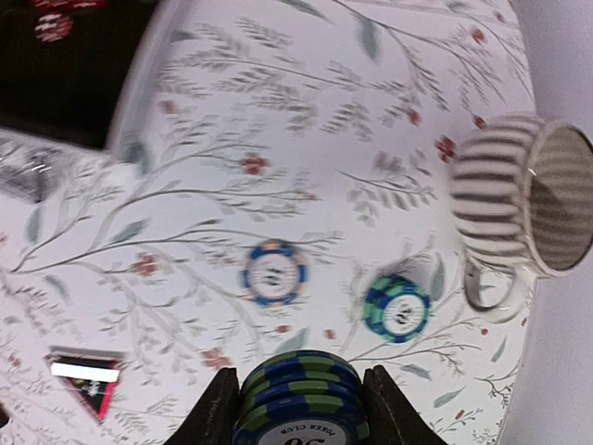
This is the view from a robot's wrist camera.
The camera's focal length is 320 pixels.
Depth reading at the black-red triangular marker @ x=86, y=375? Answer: About 17.4 cm
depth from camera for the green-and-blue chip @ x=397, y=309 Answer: About 18.1 cm
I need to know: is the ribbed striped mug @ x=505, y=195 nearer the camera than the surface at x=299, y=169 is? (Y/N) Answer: Y
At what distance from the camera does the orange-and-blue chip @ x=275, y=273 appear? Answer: About 18.5 cm
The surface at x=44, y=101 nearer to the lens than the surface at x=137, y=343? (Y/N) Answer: Y
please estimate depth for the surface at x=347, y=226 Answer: About 19.0 cm
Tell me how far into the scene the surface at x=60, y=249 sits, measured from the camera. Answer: About 16.8 cm
